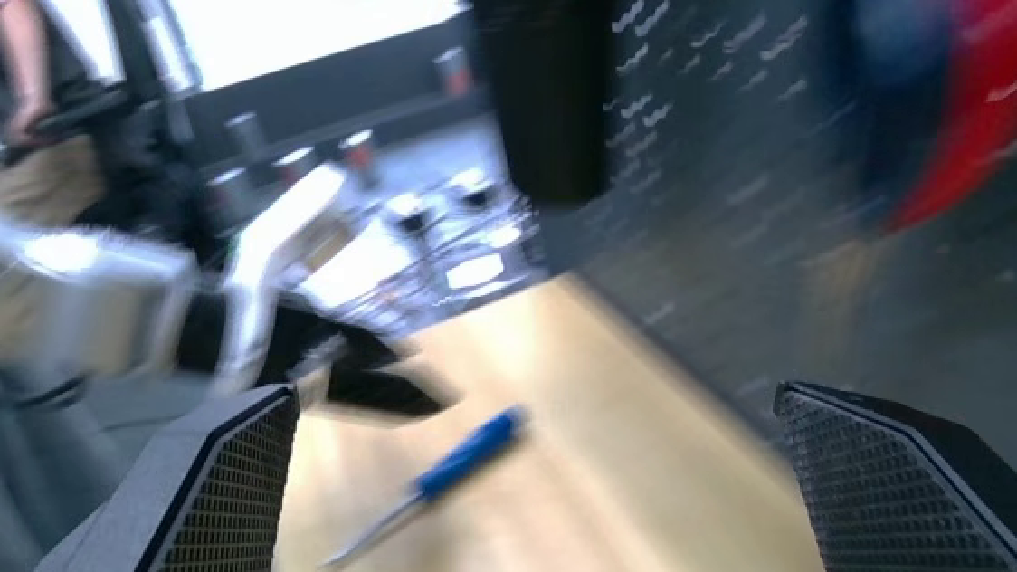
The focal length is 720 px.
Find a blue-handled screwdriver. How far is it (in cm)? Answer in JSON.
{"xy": [496, 435], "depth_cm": 45.5}
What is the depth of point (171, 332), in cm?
31.2
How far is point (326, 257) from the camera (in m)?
0.330
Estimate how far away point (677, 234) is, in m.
0.400
